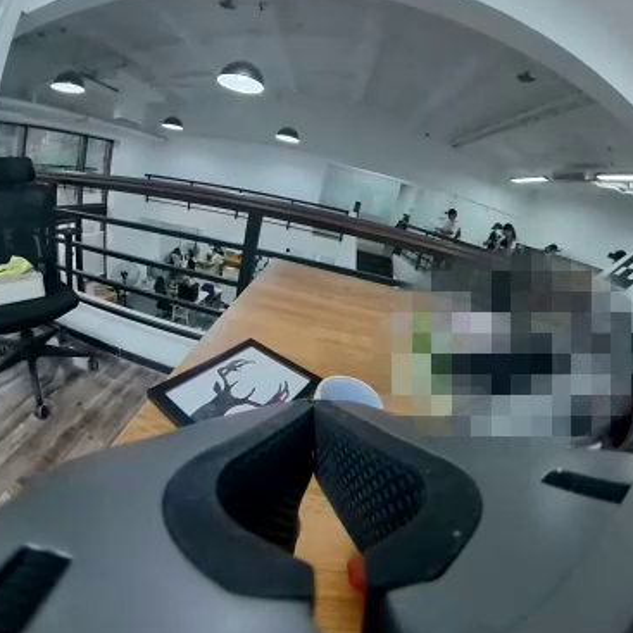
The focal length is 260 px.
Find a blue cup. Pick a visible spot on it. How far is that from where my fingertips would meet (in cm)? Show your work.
Where the fingertips would meet: pixel (326, 398), depth ≈ 11.0 cm
Blue cup: pixel (347, 394), depth ≈ 29.6 cm
Ahead = object depth - fingertip depth = 29.6 - 11.0 = 18.6 cm
Right of the fingertips ≈ 3.8 cm
Down from the fingertips ≈ 8.5 cm
Distance = sqrt(ahead^2 + right^2 + down^2) = sqrt(18.6^2 + 3.8^2 + 8.5^2) = 20.8 cm
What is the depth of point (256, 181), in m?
6.384
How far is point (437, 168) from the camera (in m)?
5.801
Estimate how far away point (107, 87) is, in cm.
315.3
